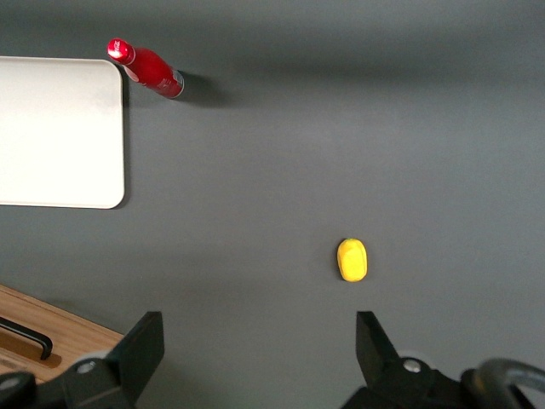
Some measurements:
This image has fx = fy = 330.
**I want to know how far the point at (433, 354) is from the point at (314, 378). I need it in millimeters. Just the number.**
241

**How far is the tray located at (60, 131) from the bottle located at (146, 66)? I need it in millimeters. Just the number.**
267

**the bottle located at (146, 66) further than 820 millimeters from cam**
nope

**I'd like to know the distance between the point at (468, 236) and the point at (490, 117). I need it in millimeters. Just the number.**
220

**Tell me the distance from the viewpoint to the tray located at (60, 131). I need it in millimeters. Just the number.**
599

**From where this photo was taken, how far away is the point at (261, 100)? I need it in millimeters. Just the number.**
586

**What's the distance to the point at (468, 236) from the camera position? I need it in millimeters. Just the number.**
613

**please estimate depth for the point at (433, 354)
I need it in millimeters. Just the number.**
645

